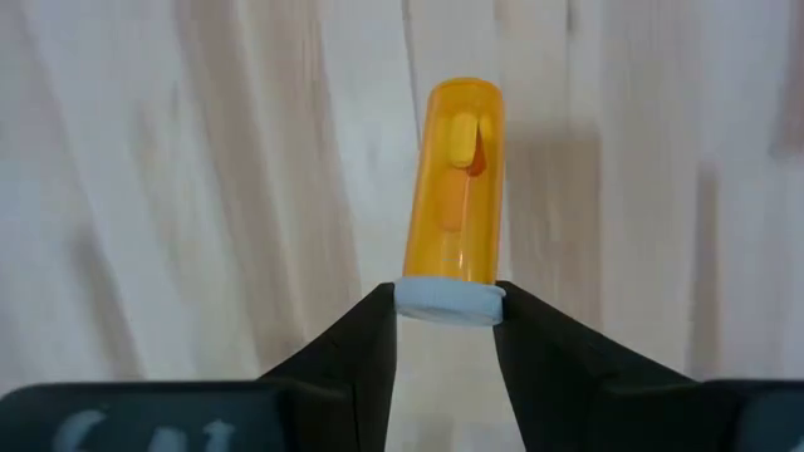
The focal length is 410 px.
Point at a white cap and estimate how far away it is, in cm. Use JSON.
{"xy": [449, 301], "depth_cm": 8.8}
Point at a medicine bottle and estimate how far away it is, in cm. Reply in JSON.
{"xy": [455, 182], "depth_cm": 9.8}
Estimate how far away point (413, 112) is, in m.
0.205
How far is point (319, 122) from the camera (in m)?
0.215
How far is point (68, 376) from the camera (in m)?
0.293
